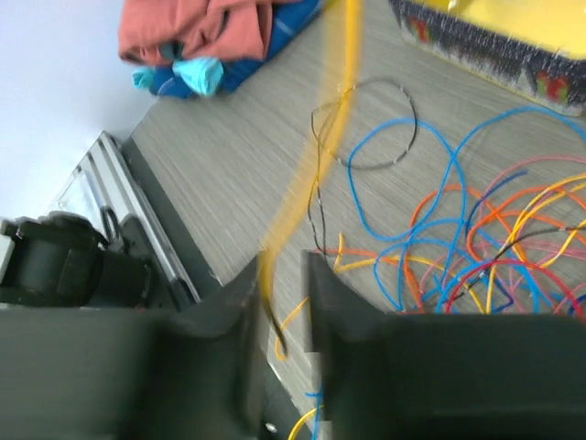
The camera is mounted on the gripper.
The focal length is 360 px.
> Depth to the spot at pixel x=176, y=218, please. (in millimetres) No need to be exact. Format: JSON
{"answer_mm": 417}
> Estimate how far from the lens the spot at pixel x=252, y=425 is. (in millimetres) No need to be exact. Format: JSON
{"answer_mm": 84}
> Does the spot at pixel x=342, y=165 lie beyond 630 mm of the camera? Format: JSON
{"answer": false}
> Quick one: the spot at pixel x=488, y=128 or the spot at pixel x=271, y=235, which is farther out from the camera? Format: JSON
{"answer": "spot at pixel x=271, y=235"}
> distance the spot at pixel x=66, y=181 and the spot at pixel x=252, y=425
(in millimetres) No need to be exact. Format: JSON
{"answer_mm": 647}
